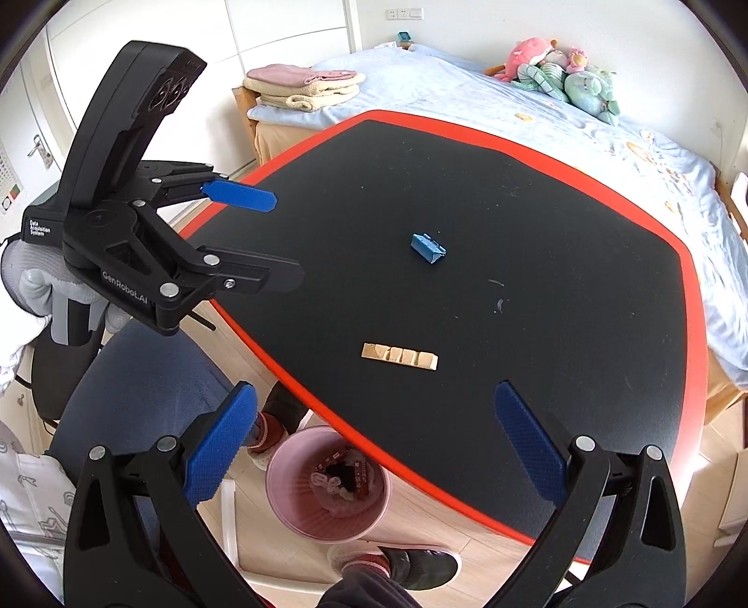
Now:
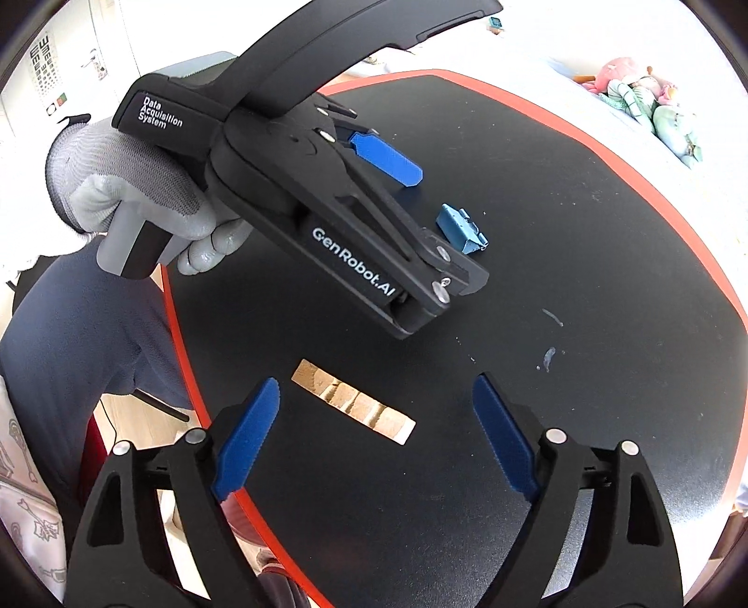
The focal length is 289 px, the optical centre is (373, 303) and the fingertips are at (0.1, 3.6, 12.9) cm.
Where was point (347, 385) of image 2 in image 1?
[395, 347]
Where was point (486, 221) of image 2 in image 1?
[441, 236]
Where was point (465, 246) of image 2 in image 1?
[433, 257]
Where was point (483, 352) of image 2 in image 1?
[460, 311]
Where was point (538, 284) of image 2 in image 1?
[482, 265]
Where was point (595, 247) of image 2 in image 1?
[518, 230]
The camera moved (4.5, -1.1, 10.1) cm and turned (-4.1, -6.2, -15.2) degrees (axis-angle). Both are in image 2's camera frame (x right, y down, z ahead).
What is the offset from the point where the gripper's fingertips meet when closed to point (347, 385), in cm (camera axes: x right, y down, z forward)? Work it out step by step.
Same point in image 1: (395, 347)
Lens distortion: small
With the camera's turn undone = (395, 347) rotated by (4.1, 6.2, 15.2) degrees = (416, 335)
Disparity in x = 416 − 347 = 69 px
Pixels from centre = 416 − 373 = 43 px
Depth = (focal length × move right − pixels from centre × move ahead) / disparity = (289 × 4.5 − 43 × 10.1) / 69 = (1300.5 − 434.3) / 69 = 866.2 / 69 = 12.6 cm
Right of the camera = (x − centre x) × depth / focal length = (347 − 373) × 12.6 / 289 = -1.1 cm
Down from the camera = (y − centre y) × depth / focal length = (385 − 303) × 12.6 / 289 = 3.6 cm
Offset = (right, down, depth) − fingertips = (-1.1, 3.6, 12.6) − (0.1, 3.6, 12.9) = (-1.2, 0.0, -0.3) cm
Between the fingers? yes
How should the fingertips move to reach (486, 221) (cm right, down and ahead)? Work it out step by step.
Same point in image 1: (441, 236)
Lens distortion: too large to triangulate
Depth ≈ 18.0 cm
Right of the camera ≈ 7.7 cm
Down from the camera ≈ -5.6 cm
Offset = (right, down, depth) − fingertips = (7.7, -5.6, 18.0) − (0.1, 3.6, 12.9) = (7.6, -9.2, 5.1) cm
Between the fingers? no
